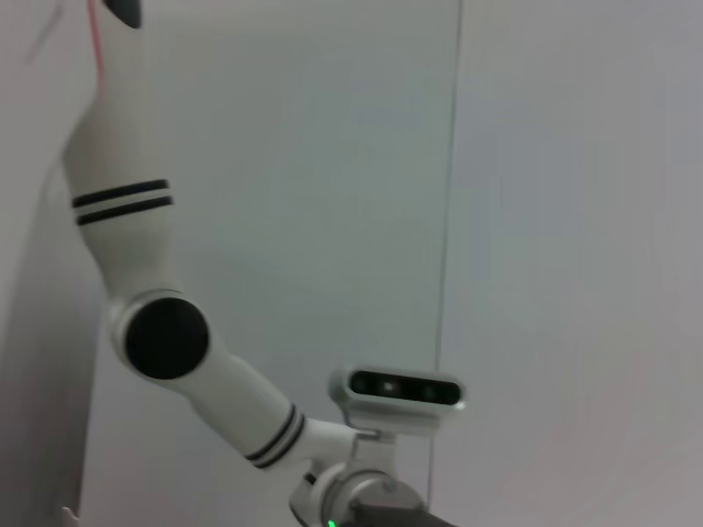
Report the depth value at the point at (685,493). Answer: 81.5 cm.
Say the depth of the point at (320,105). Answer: 80.4 cm.
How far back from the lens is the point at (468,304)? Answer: 81.5 cm.
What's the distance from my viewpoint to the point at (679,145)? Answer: 84.6 cm.
